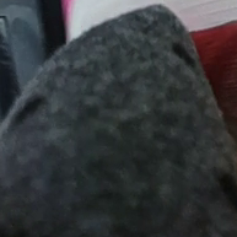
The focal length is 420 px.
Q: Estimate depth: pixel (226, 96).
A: 16.6 centimeters
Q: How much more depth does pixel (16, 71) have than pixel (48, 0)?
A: 38.2 centimeters
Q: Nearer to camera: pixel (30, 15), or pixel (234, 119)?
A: Pixel (234, 119)
